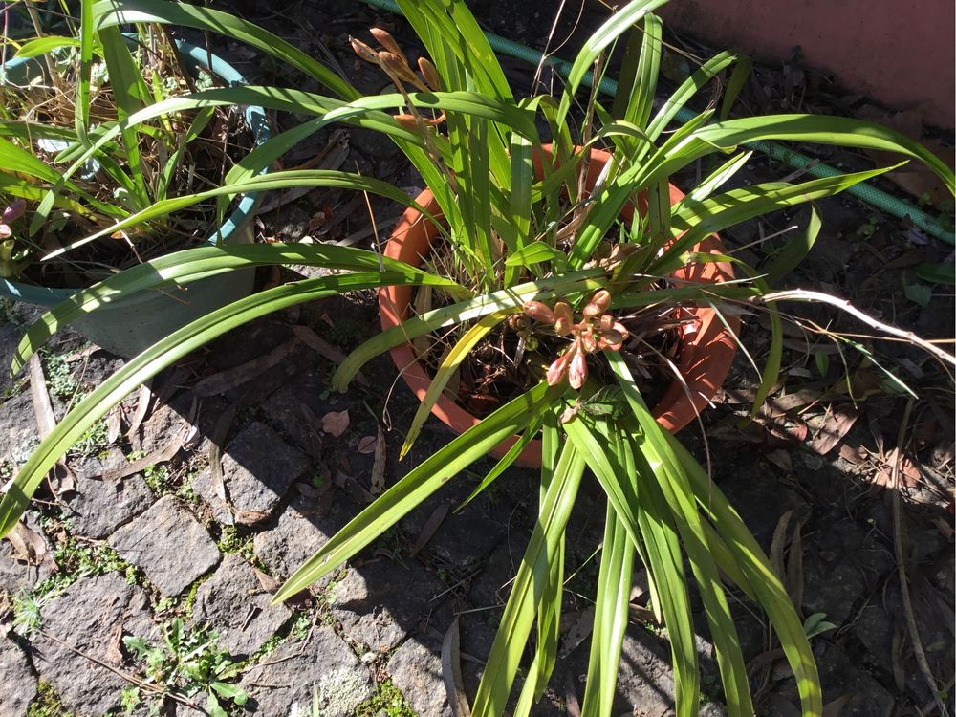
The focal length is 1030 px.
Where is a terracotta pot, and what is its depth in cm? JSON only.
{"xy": [694, 340], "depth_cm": 97.9}
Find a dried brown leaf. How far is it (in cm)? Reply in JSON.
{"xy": [244, 371], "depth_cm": 116.8}
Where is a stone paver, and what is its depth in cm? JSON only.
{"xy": [253, 475], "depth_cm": 113.8}
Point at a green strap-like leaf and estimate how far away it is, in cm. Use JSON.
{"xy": [206, 269], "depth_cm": 84.7}
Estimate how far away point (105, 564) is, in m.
1.117
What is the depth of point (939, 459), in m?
1.140
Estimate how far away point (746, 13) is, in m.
1.256
